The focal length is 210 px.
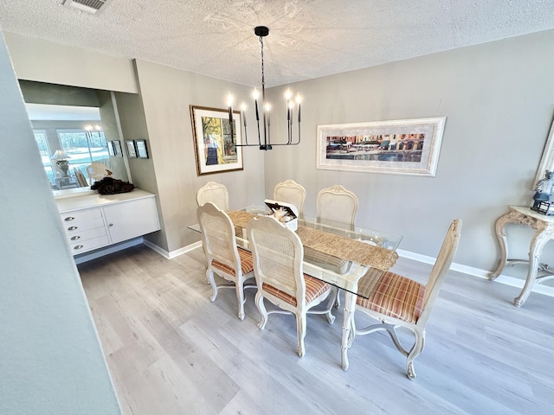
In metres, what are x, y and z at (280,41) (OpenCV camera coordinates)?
(0.03, -1.58, 2.01)

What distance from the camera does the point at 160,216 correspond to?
2881 mm

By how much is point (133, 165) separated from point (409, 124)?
368cm

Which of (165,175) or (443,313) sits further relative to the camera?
(165,175)

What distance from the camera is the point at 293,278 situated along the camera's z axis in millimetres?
1426

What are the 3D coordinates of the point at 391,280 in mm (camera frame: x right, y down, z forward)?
(891, 568, 1646)

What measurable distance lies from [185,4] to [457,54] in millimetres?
2605

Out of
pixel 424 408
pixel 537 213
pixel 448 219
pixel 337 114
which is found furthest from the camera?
pixel 337 114

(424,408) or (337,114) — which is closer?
(424,408)

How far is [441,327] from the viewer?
184 cm

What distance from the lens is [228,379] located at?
1.45 meters

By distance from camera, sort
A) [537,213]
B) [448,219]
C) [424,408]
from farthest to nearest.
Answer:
[448,219] → [537,213] → [424,408]

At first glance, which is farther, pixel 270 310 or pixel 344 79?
pixel 344 79

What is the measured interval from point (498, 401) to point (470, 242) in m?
1.65

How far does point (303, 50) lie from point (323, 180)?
5.73 ft

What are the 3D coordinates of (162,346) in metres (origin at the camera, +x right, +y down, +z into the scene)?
(-0.92, 1.11, 1.70)

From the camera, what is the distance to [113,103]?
113 inches

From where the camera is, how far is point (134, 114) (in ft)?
8.66

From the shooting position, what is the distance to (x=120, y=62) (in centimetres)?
236

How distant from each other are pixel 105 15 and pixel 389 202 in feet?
11.1

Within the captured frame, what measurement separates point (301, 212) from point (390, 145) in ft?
4.69

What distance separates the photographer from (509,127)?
209cm

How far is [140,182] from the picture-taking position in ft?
9.86
